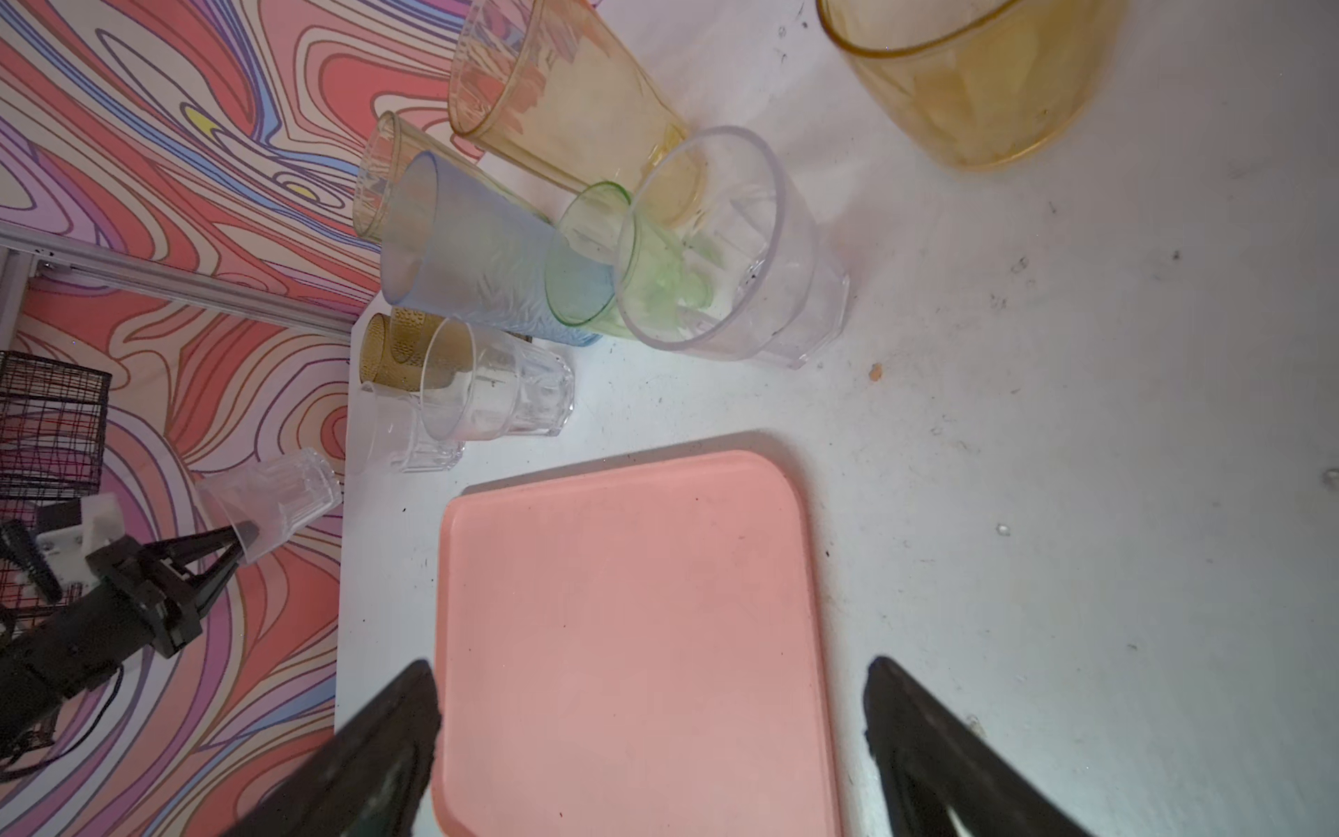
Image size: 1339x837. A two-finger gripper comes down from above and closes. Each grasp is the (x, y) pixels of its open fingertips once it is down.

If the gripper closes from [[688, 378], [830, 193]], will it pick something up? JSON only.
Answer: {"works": true}

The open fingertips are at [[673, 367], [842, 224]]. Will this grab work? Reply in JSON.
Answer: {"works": true}

